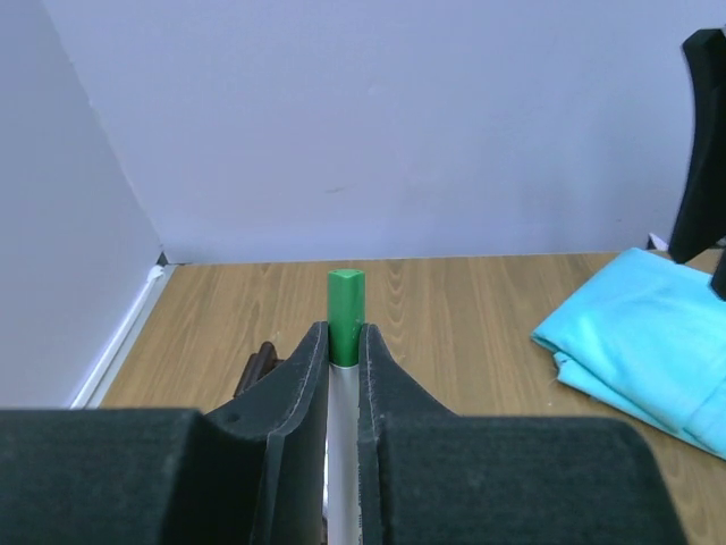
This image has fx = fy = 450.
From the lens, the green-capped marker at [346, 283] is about 13.5 cm away.
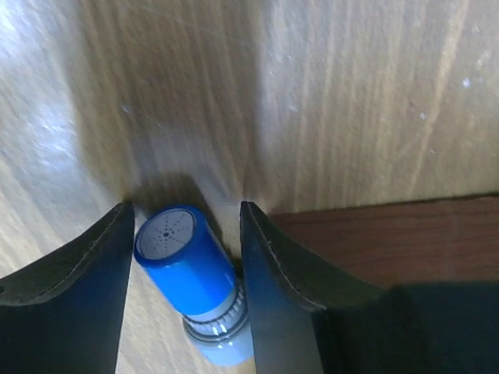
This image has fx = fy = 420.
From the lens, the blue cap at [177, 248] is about 13.8 cm away.
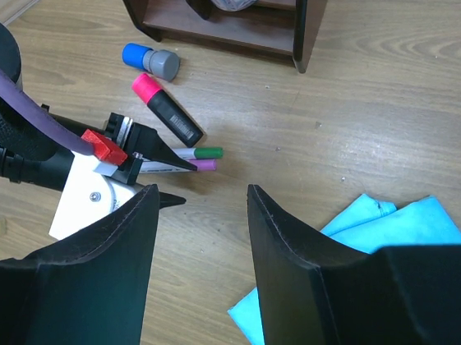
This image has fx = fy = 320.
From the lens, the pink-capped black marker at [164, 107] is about 36.9 cm away.
